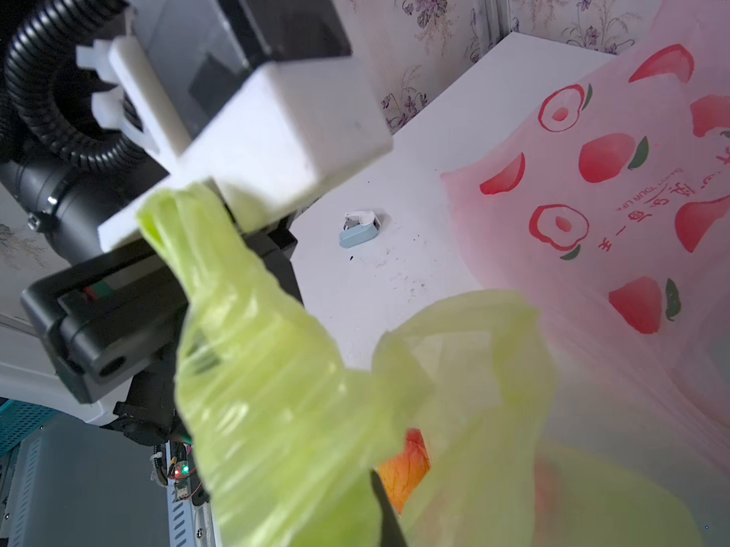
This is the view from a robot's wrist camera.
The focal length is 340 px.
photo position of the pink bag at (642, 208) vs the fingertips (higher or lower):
Higher.
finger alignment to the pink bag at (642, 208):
30.9 cm to the right; 0.8 cm up.
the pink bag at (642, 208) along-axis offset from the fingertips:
29.4 cm.
